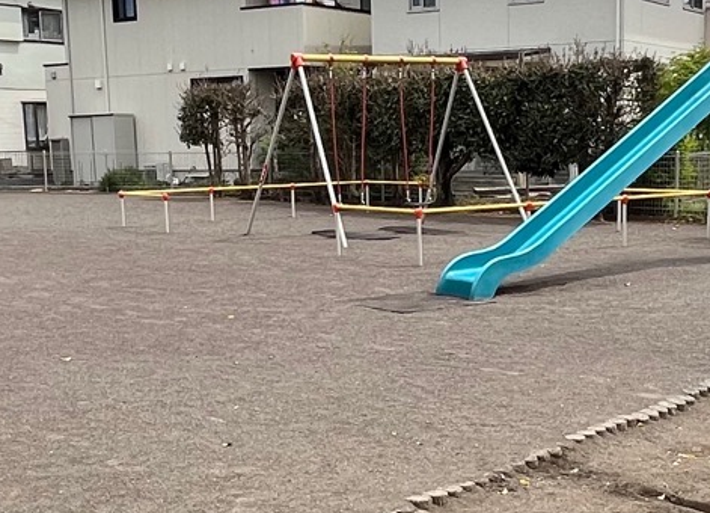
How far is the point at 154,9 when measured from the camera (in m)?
29.8

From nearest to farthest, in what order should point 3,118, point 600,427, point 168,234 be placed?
1. point 600,427
2. point 168,234
3. point 3,118

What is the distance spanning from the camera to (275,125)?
16750 millimetres

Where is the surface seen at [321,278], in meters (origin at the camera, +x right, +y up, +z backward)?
(-0.36, -0.24, -12.14)

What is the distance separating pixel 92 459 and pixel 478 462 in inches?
74.0

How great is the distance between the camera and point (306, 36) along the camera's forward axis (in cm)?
2694

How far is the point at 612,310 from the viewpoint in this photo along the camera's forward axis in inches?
378

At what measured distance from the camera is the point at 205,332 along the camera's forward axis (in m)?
8.90

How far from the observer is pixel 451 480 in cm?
492

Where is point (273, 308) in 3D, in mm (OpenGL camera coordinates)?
(-740, -476, -10068)

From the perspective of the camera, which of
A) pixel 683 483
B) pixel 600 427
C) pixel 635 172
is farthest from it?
pixel 635 172

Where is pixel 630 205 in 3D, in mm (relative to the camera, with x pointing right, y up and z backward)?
(4833, 884, -19084)

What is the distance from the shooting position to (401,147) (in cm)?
2135

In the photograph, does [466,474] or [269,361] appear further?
[269,361]

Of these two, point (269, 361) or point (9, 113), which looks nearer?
point (269, 361)

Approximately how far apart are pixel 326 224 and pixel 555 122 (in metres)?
4.34

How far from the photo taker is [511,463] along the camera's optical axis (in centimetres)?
512

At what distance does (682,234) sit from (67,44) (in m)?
21.3

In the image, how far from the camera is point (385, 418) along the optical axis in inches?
239

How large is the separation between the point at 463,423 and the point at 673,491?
147cm

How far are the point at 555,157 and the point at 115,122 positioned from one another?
15047 mm

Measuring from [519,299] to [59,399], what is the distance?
16.2ft

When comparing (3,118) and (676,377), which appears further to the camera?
(3,118)
